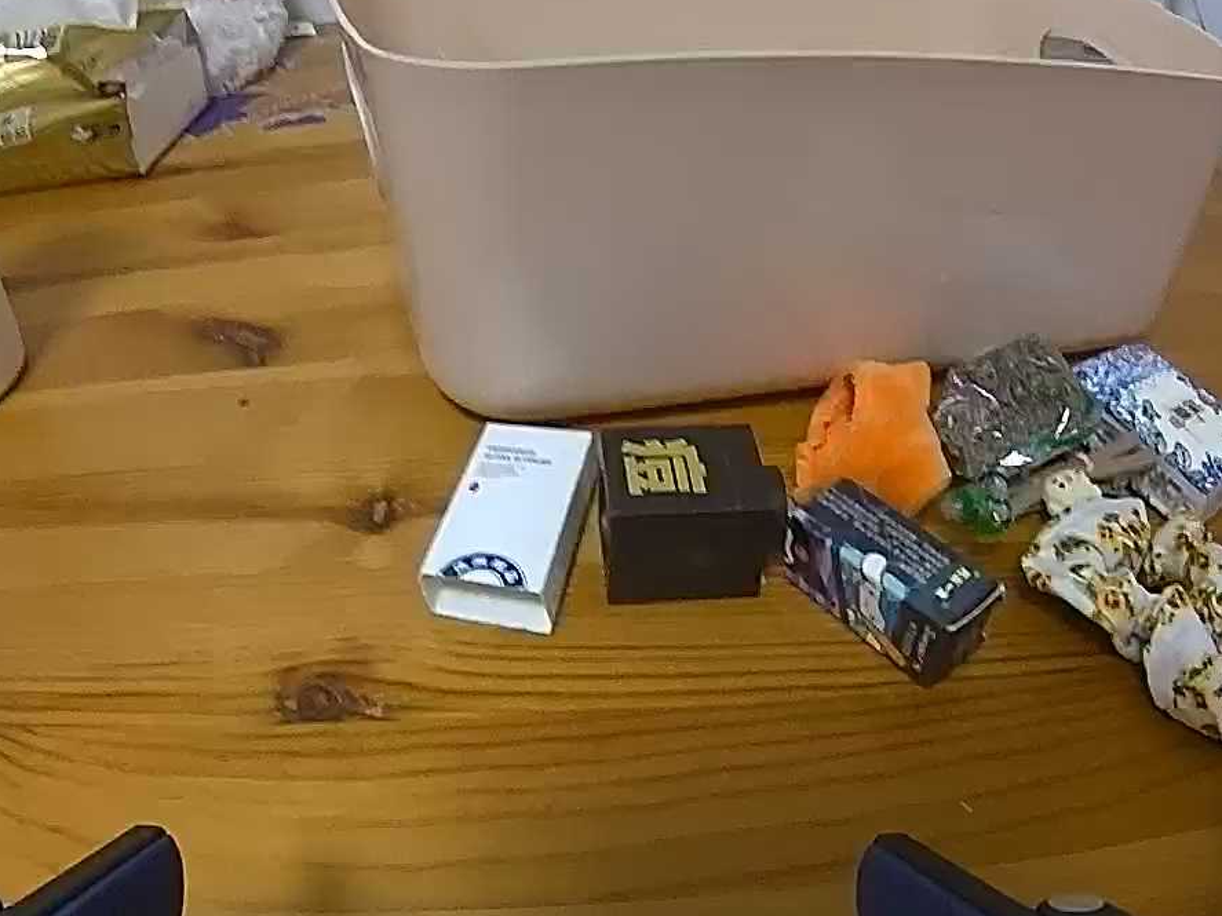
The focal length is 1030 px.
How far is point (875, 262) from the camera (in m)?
0.267
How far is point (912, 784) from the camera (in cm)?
22.2
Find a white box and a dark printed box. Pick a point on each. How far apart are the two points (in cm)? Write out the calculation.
White box: pixel (503, 548), depth ≈ 25.4 cm
Dark printed box: pixel (854, 555), depth ≈ 23.7 cm
Gap in the image plane ≈ 8.4 cm
Depth gap = 25.4 - 23.7 = 1.7 cm
Distance = sqrt(gap in the image plane^2 + depth gap^2) = sqrt(8.4^2 + 1.7^2) = 8.6 cm
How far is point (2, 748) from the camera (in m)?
0.237
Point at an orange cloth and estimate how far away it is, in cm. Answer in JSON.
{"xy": [870, 430], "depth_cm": 25.8}
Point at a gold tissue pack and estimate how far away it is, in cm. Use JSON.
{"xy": [66, 101], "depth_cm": 43.3}
